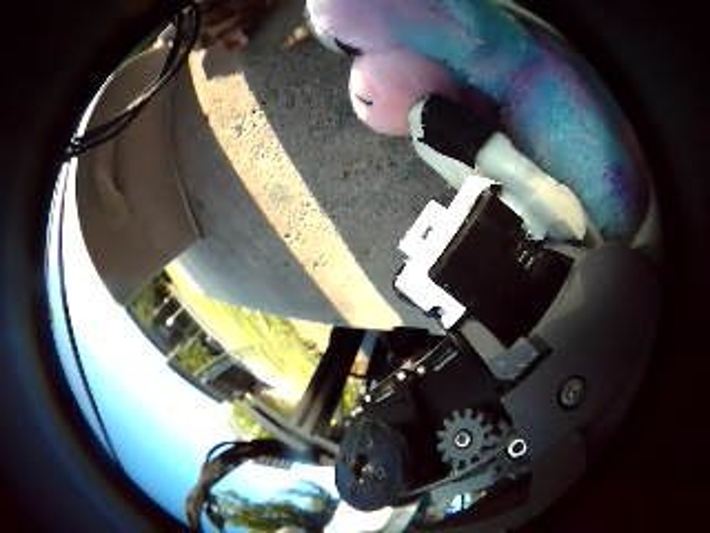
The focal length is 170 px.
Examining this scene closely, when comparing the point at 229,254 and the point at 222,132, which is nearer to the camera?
the point at 222,132

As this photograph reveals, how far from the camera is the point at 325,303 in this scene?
192mm

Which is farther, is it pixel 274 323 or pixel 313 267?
pixel 274 323

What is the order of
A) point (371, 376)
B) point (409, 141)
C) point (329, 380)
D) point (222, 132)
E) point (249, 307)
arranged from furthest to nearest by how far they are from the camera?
point (371, 376) → point (249, 307) → point (329, 380) → point (222, 132) → point (409, 141)

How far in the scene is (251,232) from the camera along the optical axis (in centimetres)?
15.3

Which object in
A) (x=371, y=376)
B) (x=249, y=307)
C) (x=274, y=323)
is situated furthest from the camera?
(x=274, y=323)

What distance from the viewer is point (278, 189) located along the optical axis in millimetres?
113

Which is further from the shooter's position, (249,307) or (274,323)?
(274,323)

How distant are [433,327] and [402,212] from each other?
12.8 centimetres

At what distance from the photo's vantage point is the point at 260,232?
0.489 ft

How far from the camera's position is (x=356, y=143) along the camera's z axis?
7.9cm

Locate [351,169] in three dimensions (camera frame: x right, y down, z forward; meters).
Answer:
(-0.001, -0.053, 0.089)

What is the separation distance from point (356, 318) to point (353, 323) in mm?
13

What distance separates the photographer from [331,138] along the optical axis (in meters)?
0.08

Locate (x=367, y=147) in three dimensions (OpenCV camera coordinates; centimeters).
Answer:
(0.7, -6.1, 7.9)

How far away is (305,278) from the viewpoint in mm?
174

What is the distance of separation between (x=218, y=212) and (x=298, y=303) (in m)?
0.15

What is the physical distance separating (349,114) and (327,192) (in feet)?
0.16

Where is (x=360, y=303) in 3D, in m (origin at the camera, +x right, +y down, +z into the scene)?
(0.006, 0.041, 0.169)

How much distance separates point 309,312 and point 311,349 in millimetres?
2114

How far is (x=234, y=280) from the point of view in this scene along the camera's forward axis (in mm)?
254

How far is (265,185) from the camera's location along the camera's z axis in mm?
113

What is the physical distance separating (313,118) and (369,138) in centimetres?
3.4
